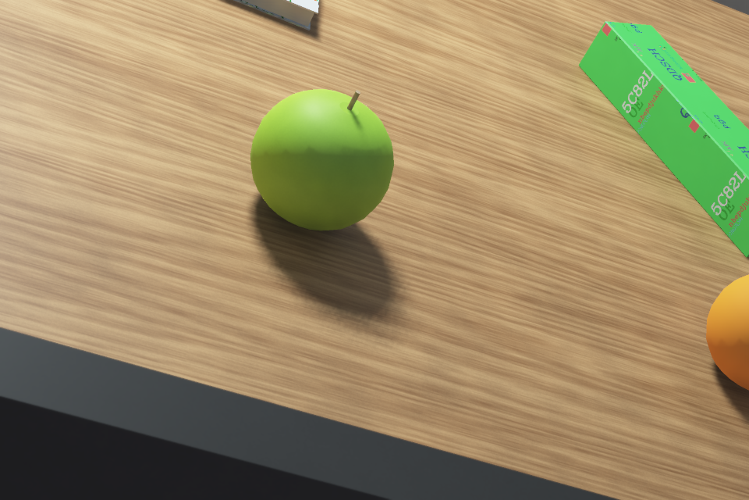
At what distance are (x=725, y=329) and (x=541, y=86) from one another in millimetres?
250

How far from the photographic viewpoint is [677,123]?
3.344 feet

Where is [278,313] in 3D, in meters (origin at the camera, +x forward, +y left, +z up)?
(0.747, 0.044, -0.029)

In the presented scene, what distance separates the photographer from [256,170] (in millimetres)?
785

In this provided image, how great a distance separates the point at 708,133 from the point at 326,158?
1.074 ft

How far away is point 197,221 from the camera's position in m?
0.774

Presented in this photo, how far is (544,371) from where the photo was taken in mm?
803

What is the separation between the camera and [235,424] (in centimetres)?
35.5

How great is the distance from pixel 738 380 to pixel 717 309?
3.8 centimetres

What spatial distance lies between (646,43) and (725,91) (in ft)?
0.389

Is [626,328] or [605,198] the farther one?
[605,198]

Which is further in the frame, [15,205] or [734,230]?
[734,230]

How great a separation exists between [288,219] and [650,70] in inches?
13.39

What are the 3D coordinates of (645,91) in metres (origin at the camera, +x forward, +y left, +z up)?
(1.039, -0.170, 0.100)

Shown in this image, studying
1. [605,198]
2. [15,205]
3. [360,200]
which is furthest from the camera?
[605,198]

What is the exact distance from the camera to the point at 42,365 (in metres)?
0.343

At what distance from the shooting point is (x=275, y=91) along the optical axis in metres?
0.892

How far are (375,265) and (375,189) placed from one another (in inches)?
1.79

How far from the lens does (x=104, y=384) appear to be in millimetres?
346

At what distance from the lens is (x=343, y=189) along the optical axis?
0.770 m

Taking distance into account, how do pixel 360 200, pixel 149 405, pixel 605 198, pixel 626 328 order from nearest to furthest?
pixel 149 405
pixel 360 200
pixel 626 328
pixel 605 198

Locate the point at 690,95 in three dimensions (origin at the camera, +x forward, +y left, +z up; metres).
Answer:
(1.032, -0.198, 0.096)
